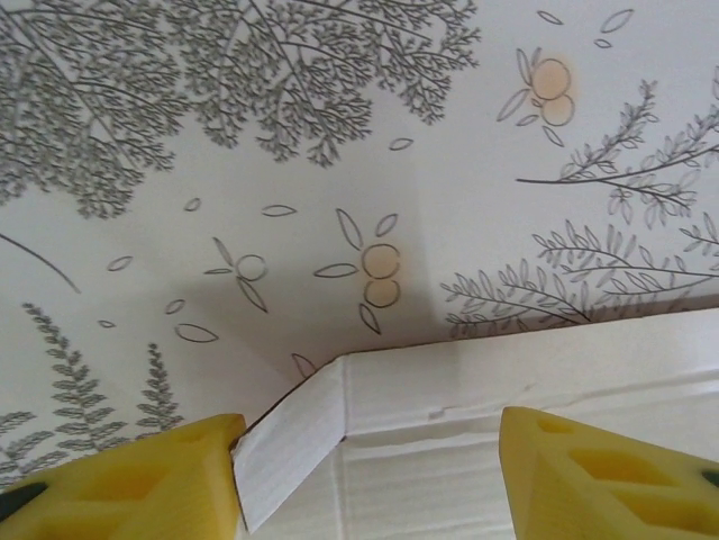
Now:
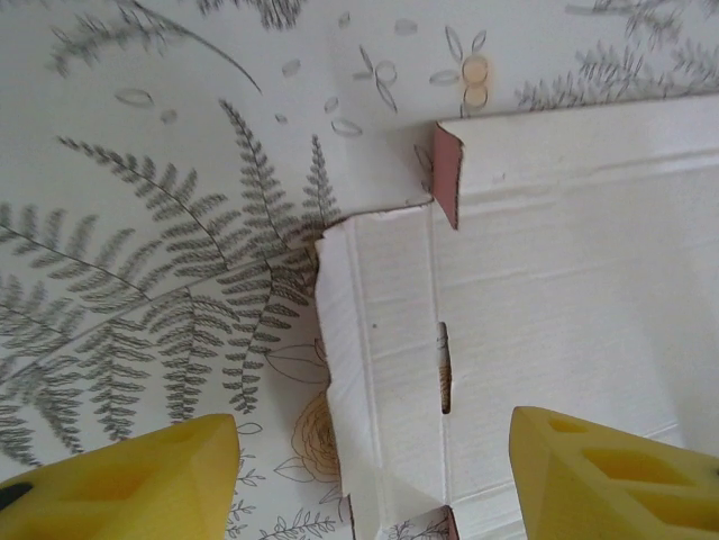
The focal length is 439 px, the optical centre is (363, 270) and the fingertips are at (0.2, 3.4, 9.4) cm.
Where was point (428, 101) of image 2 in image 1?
[313, 301]
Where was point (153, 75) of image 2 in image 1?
out of view
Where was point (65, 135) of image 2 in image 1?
out of view
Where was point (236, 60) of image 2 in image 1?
[45, 255]
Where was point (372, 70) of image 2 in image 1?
[232, 265]
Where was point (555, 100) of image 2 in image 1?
[502, 295]
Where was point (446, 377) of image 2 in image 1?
out of view
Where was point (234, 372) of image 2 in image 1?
out of view
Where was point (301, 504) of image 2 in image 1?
out of view
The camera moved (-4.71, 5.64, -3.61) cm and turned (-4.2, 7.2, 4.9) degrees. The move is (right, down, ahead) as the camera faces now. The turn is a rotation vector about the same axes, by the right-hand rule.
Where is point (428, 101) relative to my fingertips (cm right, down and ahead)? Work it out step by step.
Match in image 1: (313, 301)
Lens distortion: small
Corrected for the turn = (313, 301) rotated by (4.2, -7.2, -4.9) degrees = (258, 276)
Parallax in y = 276 - 101 = 175 px
Pixels from centre = 276 - 270 = 6 px
Depth = (focal length * move down - pixels from centre * move ahead) / parallax = (439 * 5.64 - 6 * (-3.61)) / 175 = (2475.96 - (-21.66)) / 175 = 2497.62 / 175 = 14.3 cm
Right of the camera = (x - centre x) * depth / focal length = (428 - 363) * 14.3 / 439 = 2.1 cm
Down from the camera = (y - centre y) * depth / focal length = (101 - 270) * 14.3 / 439 = -5.5 cm
From the fingertips = (right, down, depth) - fingertips = (2.1, -5.5, 14.3) - (0.2, 3.4, 9.4) = (1.9, -8.9, 4.9) cm
Would the fingertips close on that exact spot? no
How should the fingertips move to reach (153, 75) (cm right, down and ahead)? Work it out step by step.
Match in image 1: out of view, so can't triangulate
Depth: about 11.8 cm
Right of the camera = (x - centre x) * depth / focal length = (153 - 363) * 11.8 / 439 = -5.6 cm
Down from the camera = (y - centre y) * depth / focal length = (75 - 270) * 11.8 / 439 = -5.2 cm
From the fingertips = (right, down, depth) - fingertips = (-5.6, -5.2, 11.8) - (0.2, 3.4, 9.4) = (-5.8, -8.6, 2.4) cm
Would the fingertips close on that exact spot? no
